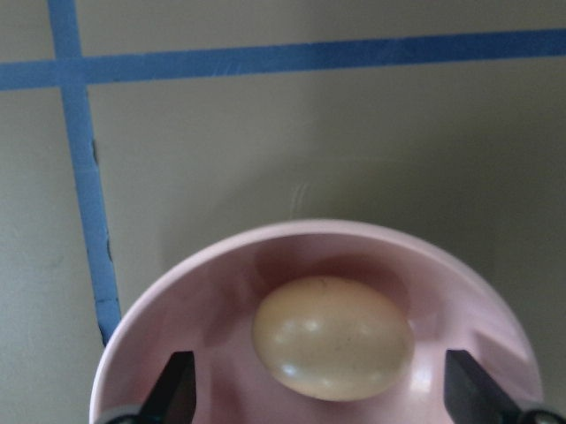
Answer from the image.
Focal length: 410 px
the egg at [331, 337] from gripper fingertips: 2.8cm
